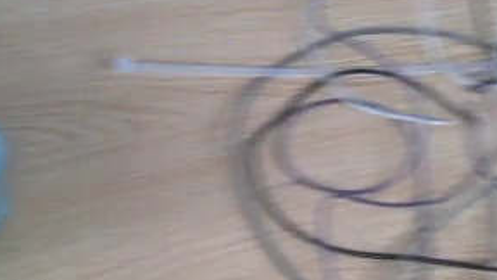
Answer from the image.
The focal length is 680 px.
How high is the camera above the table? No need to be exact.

About 33 cm

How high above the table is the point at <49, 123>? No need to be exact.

About 0 cm

